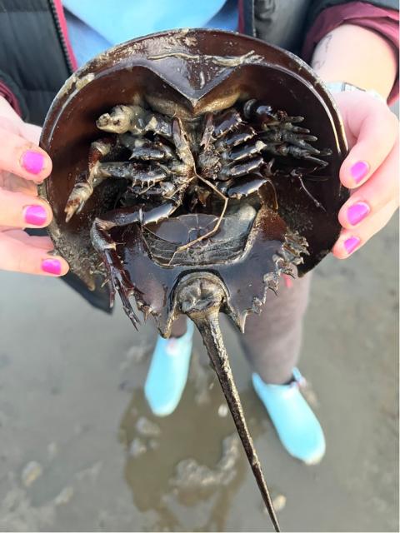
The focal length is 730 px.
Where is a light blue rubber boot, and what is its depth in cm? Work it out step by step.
Location: (168, 372)
Endpoints: (156, 415), (187, 320)
Size in pixels = √((187 - 156)² + (415 - 320)²) = 100 px
True size ≈ 21.0 cm
Distance from the camera = focal length × true size / size in pixels = 730 × 21.0 / 100 = 153.3 cm
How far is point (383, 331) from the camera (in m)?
1.609
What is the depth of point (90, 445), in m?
1.469
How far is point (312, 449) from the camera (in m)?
1.447
